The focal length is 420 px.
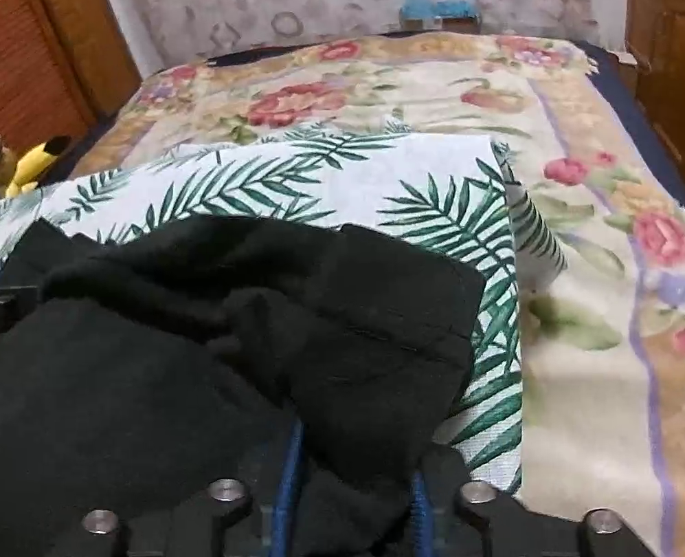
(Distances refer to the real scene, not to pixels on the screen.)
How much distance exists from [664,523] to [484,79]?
921 mm

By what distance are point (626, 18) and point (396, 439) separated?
2.10 metres

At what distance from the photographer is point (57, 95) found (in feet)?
3.31

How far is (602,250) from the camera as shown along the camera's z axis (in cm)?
47.8

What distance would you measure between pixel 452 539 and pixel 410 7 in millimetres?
1901

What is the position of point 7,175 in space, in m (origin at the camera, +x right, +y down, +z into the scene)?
(-0.429, -0.139, 0.407)

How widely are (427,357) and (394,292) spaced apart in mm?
23

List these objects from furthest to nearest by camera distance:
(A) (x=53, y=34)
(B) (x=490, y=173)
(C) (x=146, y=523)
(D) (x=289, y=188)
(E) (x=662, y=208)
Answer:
1. (A) (x=53, y=34)
2. (E) (x=662, y=208)
3. (D) (x=289, y=188)
4. (B) (x=490, y=173)
5. (C) (x=146, y=523)

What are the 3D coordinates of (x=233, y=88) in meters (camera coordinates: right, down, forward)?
(-0.316, -0.557, 1.123)

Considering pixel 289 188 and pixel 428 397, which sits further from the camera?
pixel 289 188

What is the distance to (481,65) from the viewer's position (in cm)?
92.2

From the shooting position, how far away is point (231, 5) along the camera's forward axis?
65.20 inches

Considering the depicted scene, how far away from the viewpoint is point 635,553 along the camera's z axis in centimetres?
5.0

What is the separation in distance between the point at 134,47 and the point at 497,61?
74.88 inches

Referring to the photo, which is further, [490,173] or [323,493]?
[490,173]

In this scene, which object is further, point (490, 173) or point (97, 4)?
point (97, 4)

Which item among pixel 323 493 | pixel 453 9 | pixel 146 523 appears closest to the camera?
pixel 146 523

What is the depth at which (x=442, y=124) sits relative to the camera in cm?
75.6

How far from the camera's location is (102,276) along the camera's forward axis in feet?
0.50

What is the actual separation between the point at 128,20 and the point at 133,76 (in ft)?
1.07

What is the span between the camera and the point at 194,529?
62mm

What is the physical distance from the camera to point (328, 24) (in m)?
1.70

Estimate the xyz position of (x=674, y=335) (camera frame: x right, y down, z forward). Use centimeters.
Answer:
(38.2, 5.9, 37.4)
